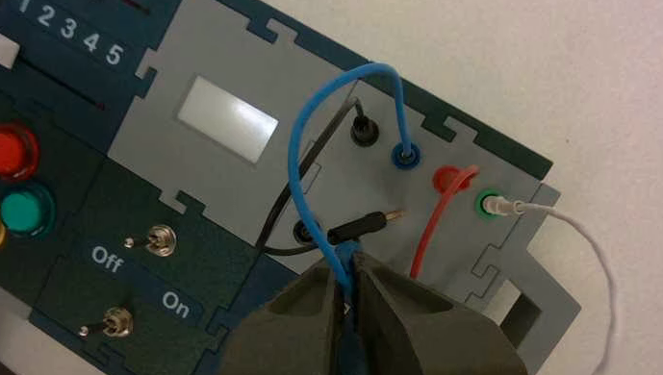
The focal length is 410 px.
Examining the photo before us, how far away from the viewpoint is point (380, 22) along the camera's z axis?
11.10 inches

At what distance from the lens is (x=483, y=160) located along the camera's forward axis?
19.5cm

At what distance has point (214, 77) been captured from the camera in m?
0.208

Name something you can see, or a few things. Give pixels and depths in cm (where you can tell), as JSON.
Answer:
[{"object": "black plug", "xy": [360, 229]}, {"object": "grey panel", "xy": [381, 190], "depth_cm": 20.1}, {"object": "blue wire", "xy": [296, 135]}, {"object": "far-row blue socket", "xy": [406, 155]}]

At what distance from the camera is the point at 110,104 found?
215 millimetres

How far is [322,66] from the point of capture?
0.662 ft

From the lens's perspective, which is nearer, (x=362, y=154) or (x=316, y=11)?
(x=362, y=154)

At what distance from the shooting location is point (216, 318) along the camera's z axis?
21.5 centimetres

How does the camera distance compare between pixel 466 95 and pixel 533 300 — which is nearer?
pixel 533 300

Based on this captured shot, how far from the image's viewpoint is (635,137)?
0.881ft

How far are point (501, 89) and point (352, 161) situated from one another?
0.137 m

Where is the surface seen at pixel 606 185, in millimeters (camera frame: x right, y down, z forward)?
(181, -1, 273)

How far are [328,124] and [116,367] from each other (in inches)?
7.09

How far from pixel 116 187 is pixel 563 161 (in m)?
0.276

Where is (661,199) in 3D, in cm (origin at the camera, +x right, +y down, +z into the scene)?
(21.4, 0.8, 26.9)

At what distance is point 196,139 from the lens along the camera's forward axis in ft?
0.693

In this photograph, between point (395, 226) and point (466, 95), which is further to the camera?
point (466, 95)
